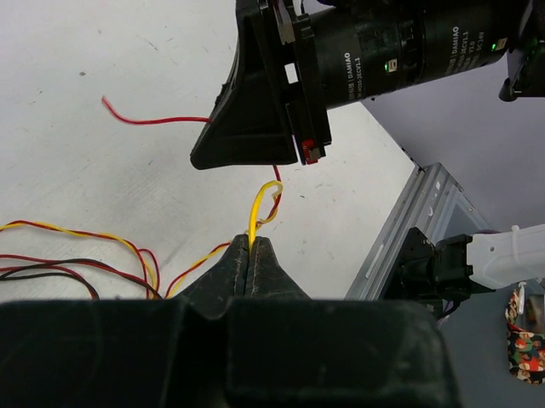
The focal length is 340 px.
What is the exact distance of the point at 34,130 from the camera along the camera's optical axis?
37.8 cm

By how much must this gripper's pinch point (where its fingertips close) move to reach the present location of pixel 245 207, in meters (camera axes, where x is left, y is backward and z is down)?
(0.024, -0.331, -0.016)

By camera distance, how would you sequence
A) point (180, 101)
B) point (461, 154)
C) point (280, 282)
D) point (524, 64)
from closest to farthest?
point (280, 282) → point (524, 64) → point (180, 101) → point (461, 154)

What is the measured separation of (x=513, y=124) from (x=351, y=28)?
1.923 ft

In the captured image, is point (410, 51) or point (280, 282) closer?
point (280, 282)

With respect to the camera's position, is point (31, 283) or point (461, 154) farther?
point (461, 154)

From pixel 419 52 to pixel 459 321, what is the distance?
606mm

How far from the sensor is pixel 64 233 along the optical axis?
0.36 meters

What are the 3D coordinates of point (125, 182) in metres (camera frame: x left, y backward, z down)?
(0.173, -0.411, -0.031)

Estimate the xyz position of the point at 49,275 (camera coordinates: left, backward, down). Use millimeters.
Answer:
(226, -346, 72)

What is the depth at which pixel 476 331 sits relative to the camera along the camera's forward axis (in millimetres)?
637

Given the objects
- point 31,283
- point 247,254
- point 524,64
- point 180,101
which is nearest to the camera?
point 247,254

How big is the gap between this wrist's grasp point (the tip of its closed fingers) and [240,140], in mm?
103

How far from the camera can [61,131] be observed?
0.39m

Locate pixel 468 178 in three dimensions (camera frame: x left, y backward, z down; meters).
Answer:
(-0.440, -0.720, -0.063)

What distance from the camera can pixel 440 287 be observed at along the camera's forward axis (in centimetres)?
49.4

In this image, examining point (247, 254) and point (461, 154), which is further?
point (461, 154)

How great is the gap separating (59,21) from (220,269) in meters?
0.48

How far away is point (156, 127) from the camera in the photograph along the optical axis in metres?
0.45

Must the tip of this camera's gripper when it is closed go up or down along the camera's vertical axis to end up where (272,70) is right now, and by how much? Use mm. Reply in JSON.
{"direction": "up", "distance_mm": 92}

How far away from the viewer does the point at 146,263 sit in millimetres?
394

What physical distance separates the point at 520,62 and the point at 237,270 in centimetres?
18.1

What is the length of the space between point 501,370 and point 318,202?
500 millimetres

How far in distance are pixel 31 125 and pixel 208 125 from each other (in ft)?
0.90

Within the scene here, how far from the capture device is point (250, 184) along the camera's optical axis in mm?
495

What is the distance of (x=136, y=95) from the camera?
44.9 cm

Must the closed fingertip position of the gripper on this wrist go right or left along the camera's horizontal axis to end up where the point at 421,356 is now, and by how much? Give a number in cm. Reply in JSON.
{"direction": "right", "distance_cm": 2.0}
